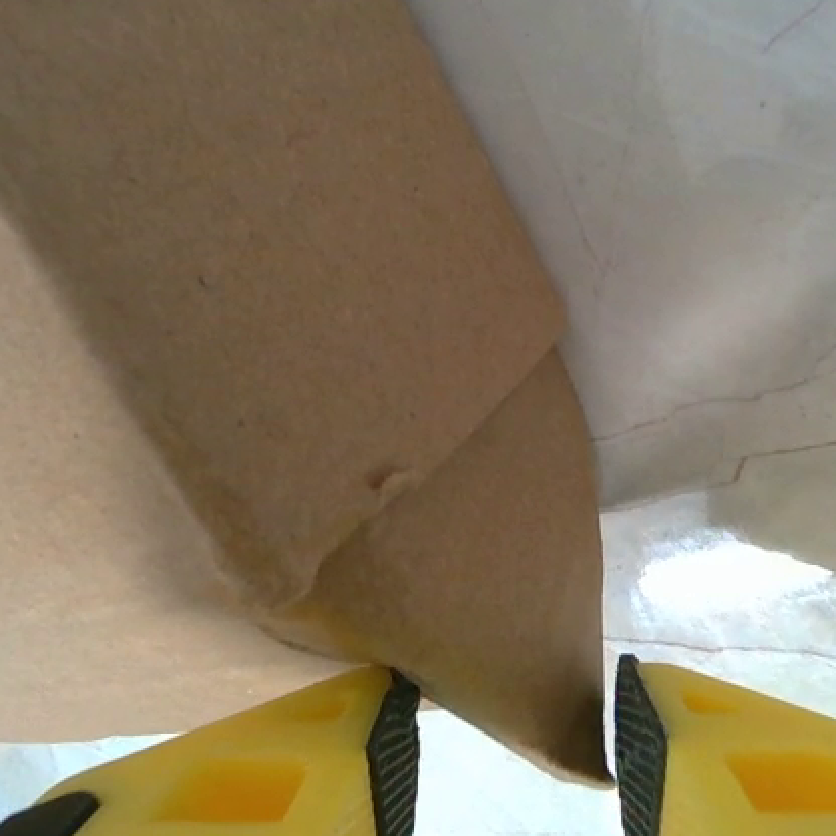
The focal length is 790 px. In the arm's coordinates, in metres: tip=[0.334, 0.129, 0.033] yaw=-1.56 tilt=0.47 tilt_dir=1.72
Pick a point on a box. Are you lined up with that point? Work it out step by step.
Box: at (495, 585)
Spot straight below the gripper: (517, 704)
Error right in the picture ≈ -0.003 m
Error up in the picture ≈ 0.018 m
Picture right, in the arm's axes = (cos(yaw), sin(yaw)) = (cos(-1.56), sin(-1.56)) = (0.011, -1.000)
Picture up, in the arm's axes = (-sin(yaw), cos(yaw)) = (1.000, 0.011)
Move = error right × picture right + error up × picture up = -0.003 × (0.011, -1.000) + 0.018 × (1.000, 0.011) = (0.018, 0.003) m
Target = tip + move = (0.334, 0.129) + (0.018, 0.003) = (0.352, 0.132) m
Distance to move = √(0.018² + 0.003²) = 0.018 m
Lined up (within 0.02 m)? 0.018 < 0.02, so yes
